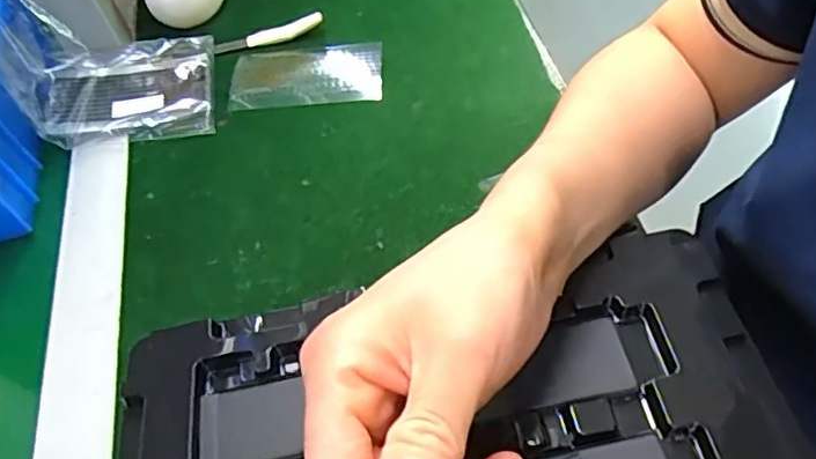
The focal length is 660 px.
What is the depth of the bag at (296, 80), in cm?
47.8
